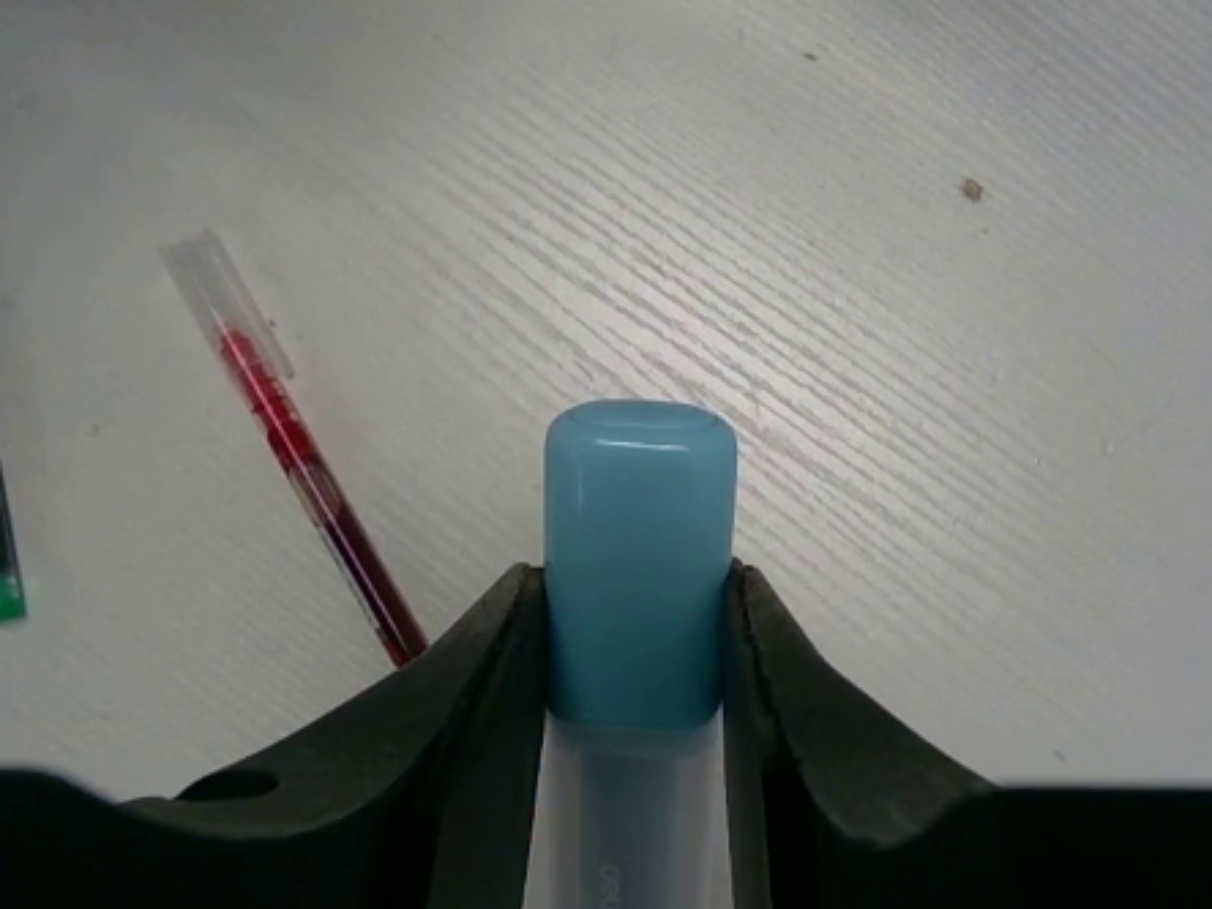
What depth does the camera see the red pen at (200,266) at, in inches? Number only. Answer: 11.0
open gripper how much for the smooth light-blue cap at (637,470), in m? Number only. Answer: 0.023
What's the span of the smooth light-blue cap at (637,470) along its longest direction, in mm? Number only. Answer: 42
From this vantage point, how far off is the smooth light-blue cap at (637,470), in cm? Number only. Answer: 12.9
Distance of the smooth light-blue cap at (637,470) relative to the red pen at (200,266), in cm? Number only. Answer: 20.1
